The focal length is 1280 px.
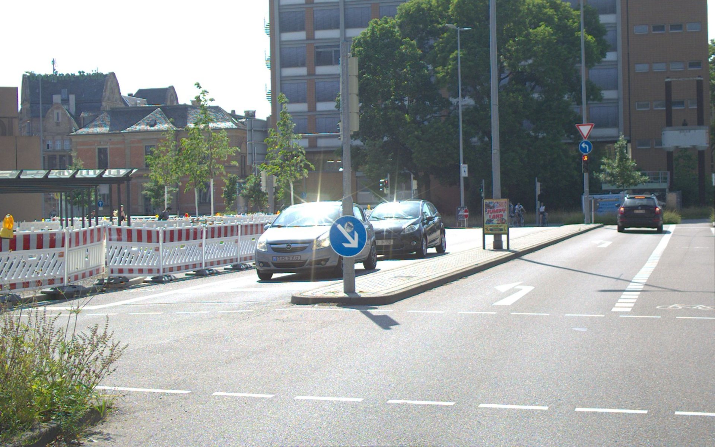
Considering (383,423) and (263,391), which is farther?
(263,391)

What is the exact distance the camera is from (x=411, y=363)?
11.7 metres

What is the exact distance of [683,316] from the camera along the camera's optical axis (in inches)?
634

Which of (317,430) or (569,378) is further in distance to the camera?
(569,378)

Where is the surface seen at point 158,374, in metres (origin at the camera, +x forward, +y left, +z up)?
(11.06, 1.71, -1.34)

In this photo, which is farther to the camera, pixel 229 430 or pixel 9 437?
pixel 229 430

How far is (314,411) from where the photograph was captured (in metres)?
9.15

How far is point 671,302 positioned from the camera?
1811cm

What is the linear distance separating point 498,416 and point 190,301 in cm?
1147

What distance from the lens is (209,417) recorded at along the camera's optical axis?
29.4 ft

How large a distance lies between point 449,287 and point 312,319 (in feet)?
18.6

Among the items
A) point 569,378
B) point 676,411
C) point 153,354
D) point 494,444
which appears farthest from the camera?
point 153,354

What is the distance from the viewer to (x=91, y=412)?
8029 millimetres

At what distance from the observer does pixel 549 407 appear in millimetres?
9419

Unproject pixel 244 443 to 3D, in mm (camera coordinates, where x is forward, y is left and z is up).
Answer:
(8016, 692, -1401)

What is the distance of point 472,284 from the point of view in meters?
21.7

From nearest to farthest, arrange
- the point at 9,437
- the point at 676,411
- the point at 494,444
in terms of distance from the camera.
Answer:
the point at 9,437
the point at 494,444
the point at 676,411

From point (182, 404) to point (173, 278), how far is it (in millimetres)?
16046

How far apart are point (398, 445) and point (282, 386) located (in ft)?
8.42

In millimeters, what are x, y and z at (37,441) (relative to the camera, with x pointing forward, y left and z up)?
(7280, 1811, -1262)

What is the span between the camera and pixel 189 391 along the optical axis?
1013cm

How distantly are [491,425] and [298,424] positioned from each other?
1327mm

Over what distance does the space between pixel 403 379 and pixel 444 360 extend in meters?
1.43
